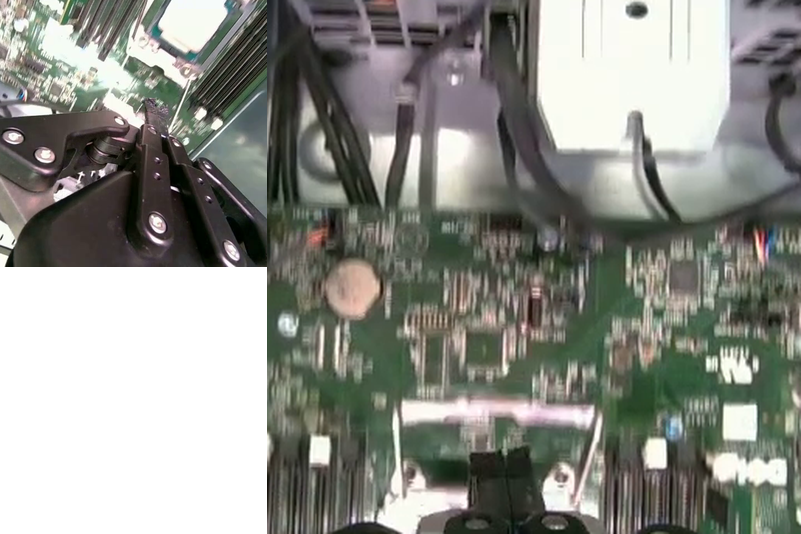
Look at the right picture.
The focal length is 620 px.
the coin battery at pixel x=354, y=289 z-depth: 0.22 metres
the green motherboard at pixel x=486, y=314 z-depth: 0.23 metres
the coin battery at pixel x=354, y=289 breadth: 0.02 metres
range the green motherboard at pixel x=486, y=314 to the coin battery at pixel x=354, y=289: 0.05 metres
